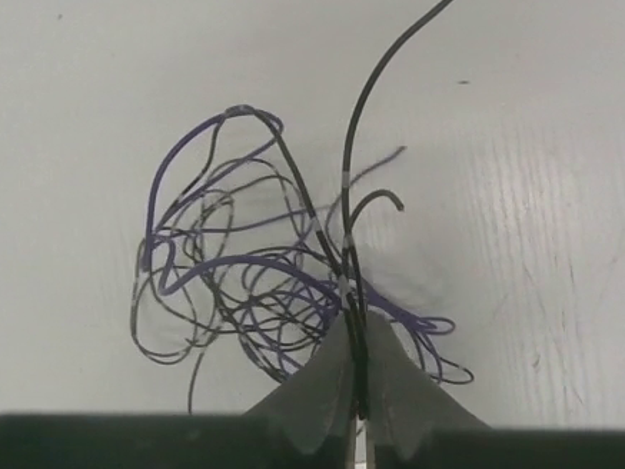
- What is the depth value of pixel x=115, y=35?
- roughly 312 mm
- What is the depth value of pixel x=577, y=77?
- roughly 259 mm
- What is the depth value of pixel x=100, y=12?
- roughly 315 mm
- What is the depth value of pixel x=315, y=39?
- roughly 285 mm
